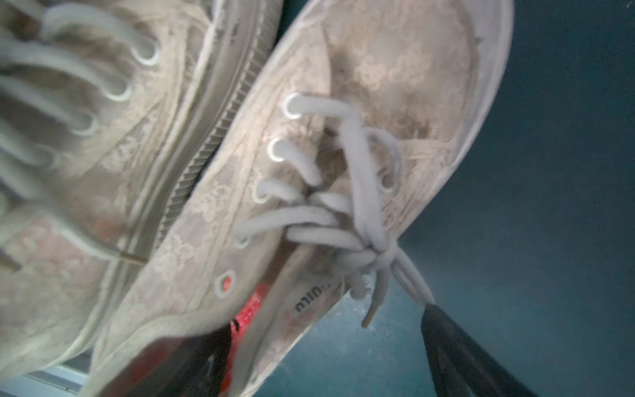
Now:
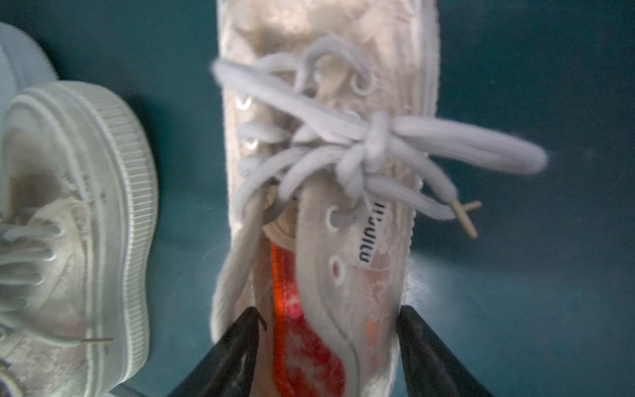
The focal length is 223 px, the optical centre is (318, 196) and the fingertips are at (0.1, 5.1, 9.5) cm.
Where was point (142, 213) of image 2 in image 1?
[246, 89]
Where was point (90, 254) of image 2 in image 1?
[181, 117]
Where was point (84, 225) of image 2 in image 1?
[193, 65]
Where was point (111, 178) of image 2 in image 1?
[251, 8]
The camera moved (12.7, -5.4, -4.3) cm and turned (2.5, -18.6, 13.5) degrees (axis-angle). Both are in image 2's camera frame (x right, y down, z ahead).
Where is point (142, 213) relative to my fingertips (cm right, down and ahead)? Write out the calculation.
Match in image 1: (246, 89)
Lens distortion: small
With the camera's turn undone = (246, 89) rotated by (-2.5, 18.6, -13.5) degrees = (301, 117)
Disparity in x = 301 − 142 = 159 px
Pixels from centre = 301 − 318 = -17 px
Depth = (focal length × move right − pixels from centre × move ahead) ÷ disparity = (223 × 12.7 − (-17) × (-4.3)) ÷ 159 = (2832.1 − 73.1) ÷ 159 = 2759 ÷ 159 = 17.4 cm
Right of the camera = (x − centre x) × depth ÷ focal length = (142 − 318) × 17.4 ÷ 223 = -13.7 cm
Down from the camera = (y − centre y) × depth ÷ focal length = (213 − 196) × 17.4 ÷ 223 = 1.3 cm
Offset = (right, down, depth) − fingertips = (-13.7, 1.3, 17.4) − (0.1, 5.1, 9.5) = (-13.8, -3.8, 7.9) cm
Between the fingers? no
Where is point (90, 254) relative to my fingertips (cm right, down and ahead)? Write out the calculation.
Match in image 1: (181, 117)
Lens distortion: small
With the camera's turn undone = (181, 117) rotated by (-2.5, 18.6, -13.5) degrees = (256, 159)
Disparity in x = 256 − 90 = 166 px
Pixels from centre = 256 − 318 = -62 px
Depth = (focal length × move right − pixels from centre × move ahead) ÷ disparity = (223 × 12.7 − (-62) × (-4.3)) ÷ 166 = (2832.1 − 266.6) ÷ 166 = 2565.5 ÷ 166 = 15.5 cm
Right of the camera ≈ -15.9 cm
Down from the camera ≈ 3.8 cm
Offset = (right, down, depth) − fingertips = (-15.9, 3.8, 15.5) − (0.1, 5.1, 9.5) = (-16.0, -1.3, 6.0) cm
Between the fingers? no
